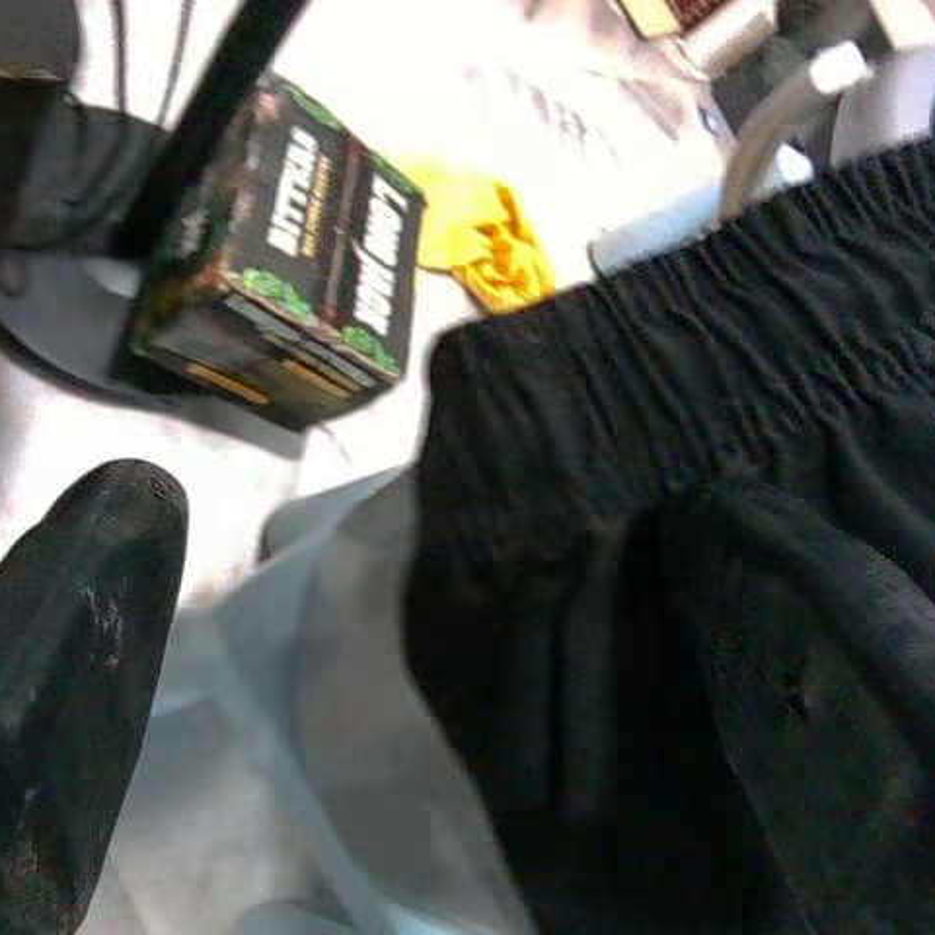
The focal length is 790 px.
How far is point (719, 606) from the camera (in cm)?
8.7
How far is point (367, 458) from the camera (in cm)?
86.7
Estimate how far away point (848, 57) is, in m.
0.204
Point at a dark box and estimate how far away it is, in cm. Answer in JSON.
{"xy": [275, 297], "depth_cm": 63.9}
